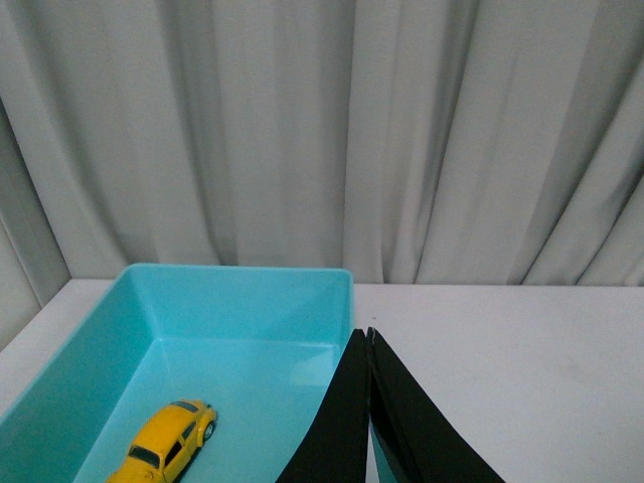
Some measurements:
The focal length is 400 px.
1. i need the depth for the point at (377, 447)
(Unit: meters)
roughly 0.083 meters
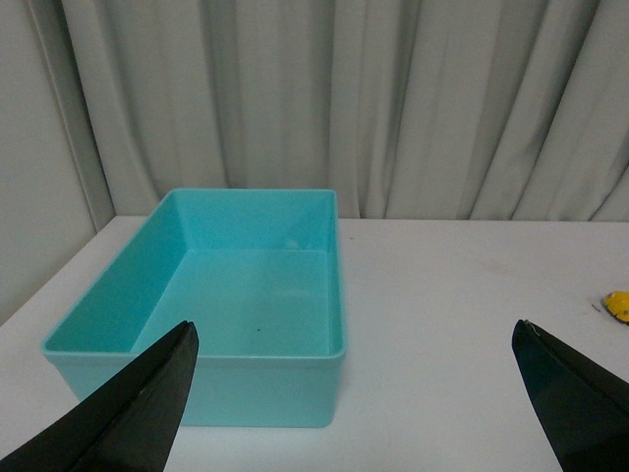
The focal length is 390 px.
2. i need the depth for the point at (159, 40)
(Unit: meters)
roughly 0.538 meters
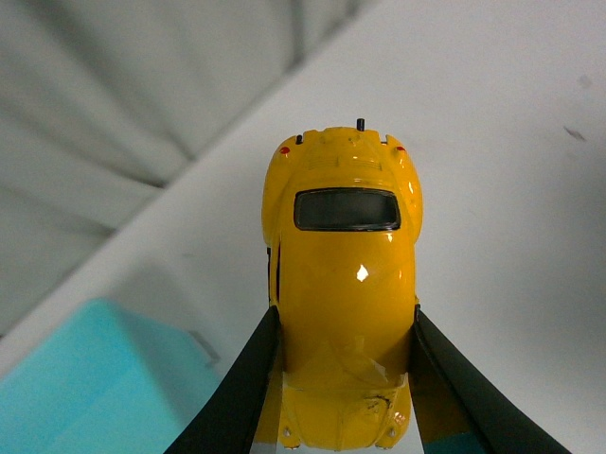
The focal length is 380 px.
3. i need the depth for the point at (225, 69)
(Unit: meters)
roughly 0.337 meters
